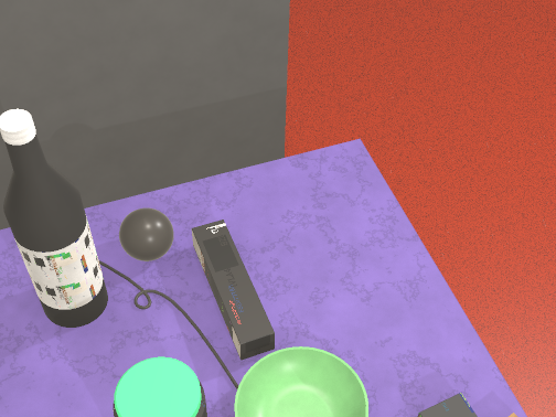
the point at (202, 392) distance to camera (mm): 772
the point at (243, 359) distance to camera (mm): 925
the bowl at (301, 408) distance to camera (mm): 884
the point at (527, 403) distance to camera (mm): 1572
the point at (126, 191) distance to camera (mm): 1543
